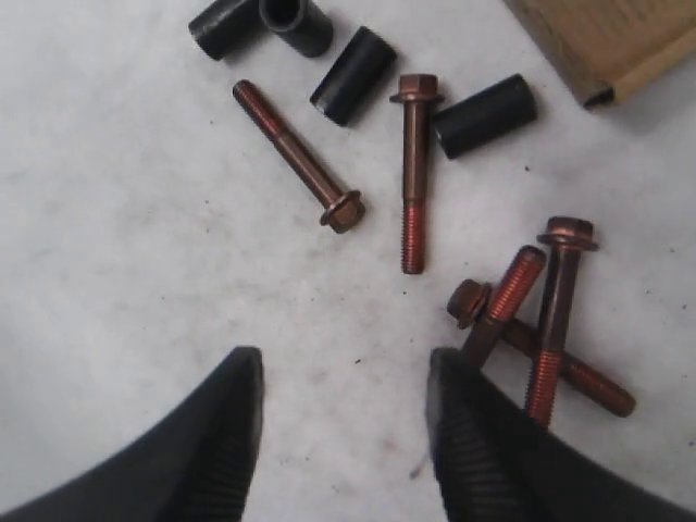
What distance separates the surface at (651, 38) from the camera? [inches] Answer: It's about 6.1 inches away.
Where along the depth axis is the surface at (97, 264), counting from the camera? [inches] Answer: I'd say 9.8 inches.
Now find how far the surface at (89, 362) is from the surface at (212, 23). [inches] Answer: The distance is about 6.5 inches.
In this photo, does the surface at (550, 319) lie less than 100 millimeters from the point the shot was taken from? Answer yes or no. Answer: no
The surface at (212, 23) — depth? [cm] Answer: 20.5 centimeters.
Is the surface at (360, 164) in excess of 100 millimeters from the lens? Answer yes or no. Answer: yes
